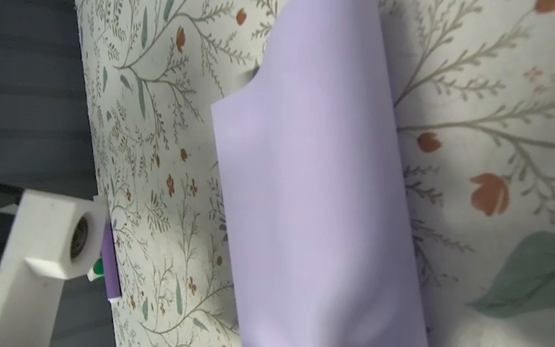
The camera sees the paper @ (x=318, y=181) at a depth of 0.109 metres.
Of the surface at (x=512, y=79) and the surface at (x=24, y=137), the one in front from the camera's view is the surface at (x=512, y=79).
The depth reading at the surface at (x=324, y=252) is 0.106 metres.
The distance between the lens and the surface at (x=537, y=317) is 0.085 metres.
